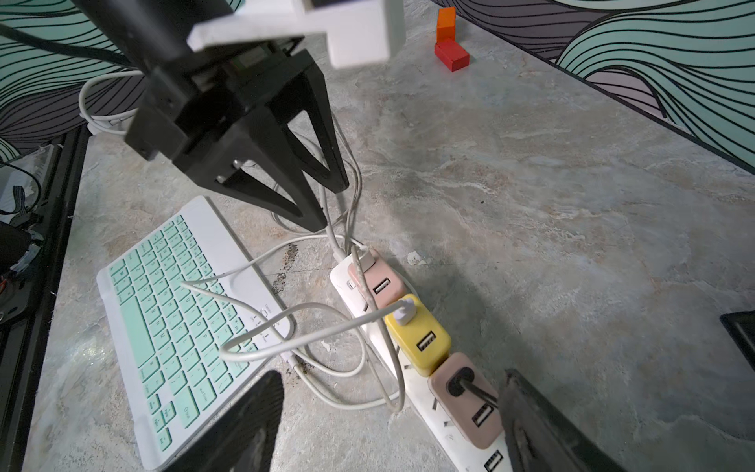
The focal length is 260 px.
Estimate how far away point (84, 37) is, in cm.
46.7
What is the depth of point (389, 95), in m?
0.40
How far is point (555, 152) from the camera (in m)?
0.29
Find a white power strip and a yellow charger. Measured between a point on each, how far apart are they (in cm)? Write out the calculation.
White power strip: at (457, 449), depth ≈ 16.1 cm
Yellow charger: at (423, 340), depth ≈ 16.4 cm
Difference across the image ≈ 6.4 cm
Depth difference = 16.4 − 16.1 = 0.3 cm
Straight-line distance = √(difference across the image² + depth difference²) = √(6.4² + 0.3²) = 6.4 cm
